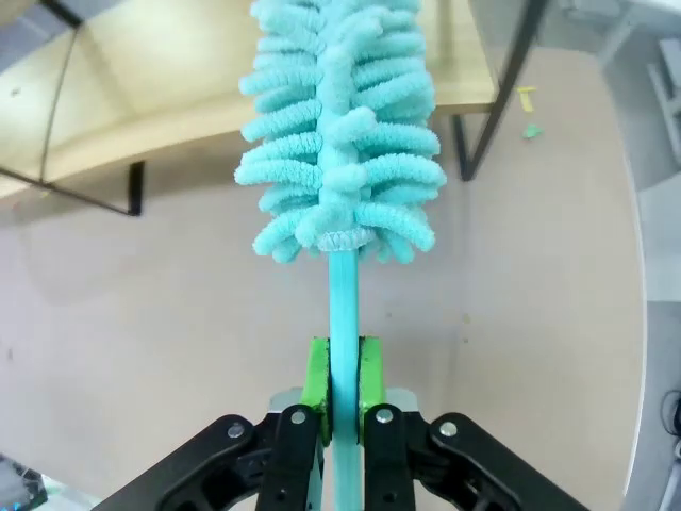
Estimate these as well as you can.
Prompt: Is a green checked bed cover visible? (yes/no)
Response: No.

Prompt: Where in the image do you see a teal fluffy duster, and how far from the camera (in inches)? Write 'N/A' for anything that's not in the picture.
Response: (341, 128), 4in

